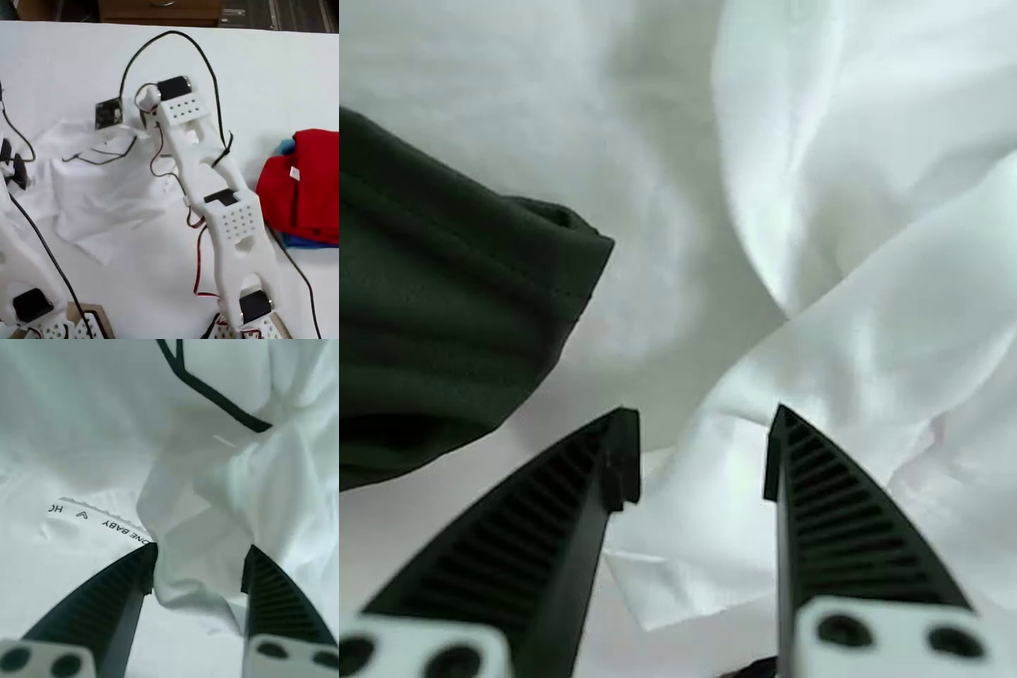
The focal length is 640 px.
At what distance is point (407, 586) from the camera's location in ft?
0.273

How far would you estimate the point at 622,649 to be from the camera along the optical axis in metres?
0.236

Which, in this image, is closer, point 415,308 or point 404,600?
point 404,600

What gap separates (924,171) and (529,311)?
0.088 metres

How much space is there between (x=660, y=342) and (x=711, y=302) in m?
0.016

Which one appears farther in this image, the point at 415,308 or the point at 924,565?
the point at 415,308

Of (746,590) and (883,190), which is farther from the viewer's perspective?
(746,590)

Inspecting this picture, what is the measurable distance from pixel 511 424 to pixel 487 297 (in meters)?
0.048

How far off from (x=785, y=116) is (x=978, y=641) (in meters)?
0.096

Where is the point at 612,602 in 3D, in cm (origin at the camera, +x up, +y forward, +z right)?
(-9.0, 21.8, -2.2)

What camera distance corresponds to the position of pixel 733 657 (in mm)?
247

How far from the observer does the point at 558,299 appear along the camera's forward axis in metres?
0.127

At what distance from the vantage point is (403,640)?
7.1cm

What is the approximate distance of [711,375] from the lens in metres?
0.163

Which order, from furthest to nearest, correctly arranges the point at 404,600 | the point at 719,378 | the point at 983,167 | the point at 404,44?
the point at 719,378
the point at 983,167
the point at 404,44
the point at 404,600

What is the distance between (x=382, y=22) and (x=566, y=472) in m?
0.084

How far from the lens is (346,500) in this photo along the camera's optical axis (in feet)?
0.577

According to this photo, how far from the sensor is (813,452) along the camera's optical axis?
0.367ft

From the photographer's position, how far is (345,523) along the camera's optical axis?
0.594ft

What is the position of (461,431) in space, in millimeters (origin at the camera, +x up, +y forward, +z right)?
(-21, 146, -50)

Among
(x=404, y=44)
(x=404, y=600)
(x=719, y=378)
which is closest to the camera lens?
(x=404, y=600)

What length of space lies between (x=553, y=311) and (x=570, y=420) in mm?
46

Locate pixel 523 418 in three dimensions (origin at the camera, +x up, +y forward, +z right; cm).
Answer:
(-2.1, 16.5, -4.0)
